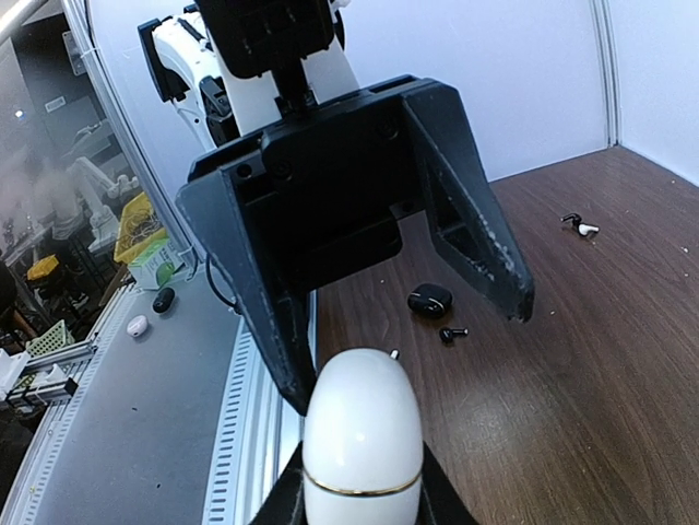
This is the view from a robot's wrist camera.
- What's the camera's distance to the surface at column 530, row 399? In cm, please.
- roughly 31.2 cm
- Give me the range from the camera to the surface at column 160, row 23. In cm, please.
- roughly 31.3 cm
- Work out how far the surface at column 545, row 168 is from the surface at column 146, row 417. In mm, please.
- roughly 822 mm
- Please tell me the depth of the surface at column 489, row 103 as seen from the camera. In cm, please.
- roughly 65.2 cm
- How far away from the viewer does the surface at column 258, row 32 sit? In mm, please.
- roughly 88 mm
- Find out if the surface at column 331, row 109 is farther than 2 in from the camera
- yes
